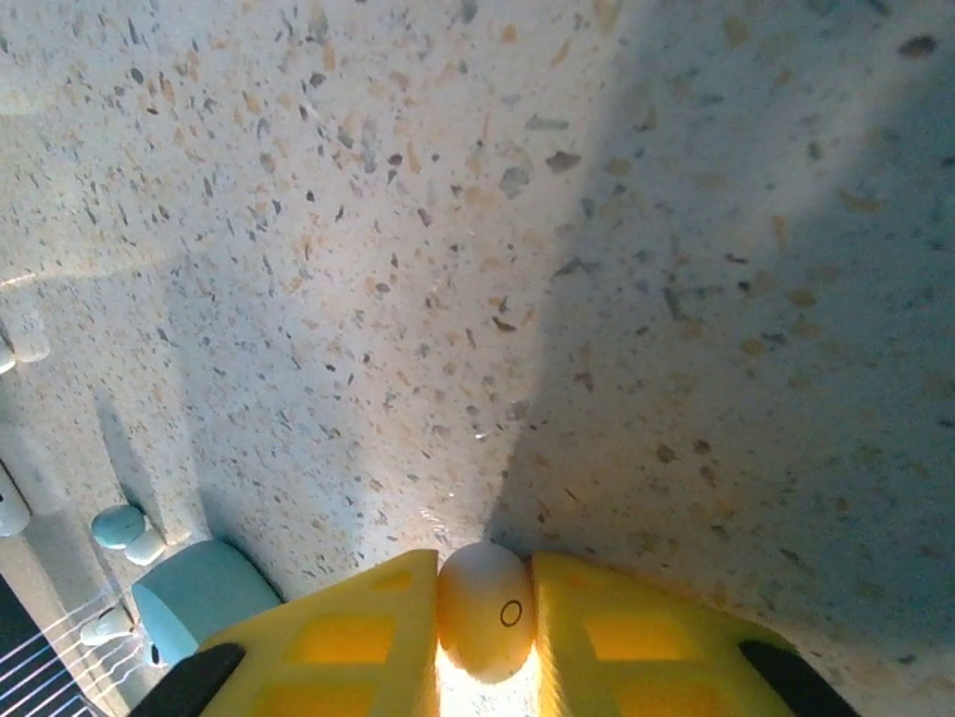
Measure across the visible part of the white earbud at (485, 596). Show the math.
Physical span: about 2.1 cm
Edge pixels: (485, 541), (485, 683)
Apparent span = 683 - 541 = 142 px
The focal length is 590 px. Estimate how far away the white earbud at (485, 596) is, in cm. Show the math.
Distance = focal length * physical span / apparent span = 590 * 2.1 / 142 = 8.7 cm
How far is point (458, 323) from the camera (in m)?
0.081
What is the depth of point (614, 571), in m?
0.083
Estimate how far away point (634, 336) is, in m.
0.066
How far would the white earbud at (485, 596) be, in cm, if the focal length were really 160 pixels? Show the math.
Distance = focal length * physical span / apparent span = 160 * 2.1 / 142 = 2.4 cm
